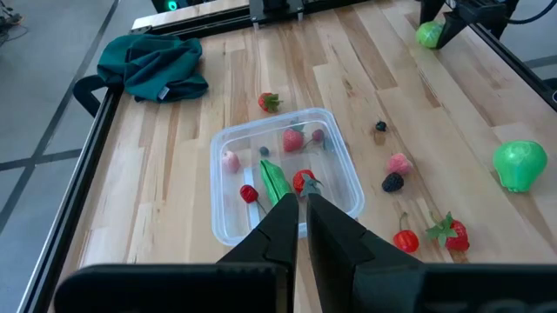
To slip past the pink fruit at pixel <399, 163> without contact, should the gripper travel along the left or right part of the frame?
Left

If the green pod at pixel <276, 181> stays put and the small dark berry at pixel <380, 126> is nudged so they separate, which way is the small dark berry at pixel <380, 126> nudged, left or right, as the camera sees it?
Right

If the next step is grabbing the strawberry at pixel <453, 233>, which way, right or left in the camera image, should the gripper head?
Right

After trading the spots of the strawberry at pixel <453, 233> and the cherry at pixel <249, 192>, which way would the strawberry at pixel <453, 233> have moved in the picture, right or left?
Left

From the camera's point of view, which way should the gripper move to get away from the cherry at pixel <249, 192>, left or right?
Right

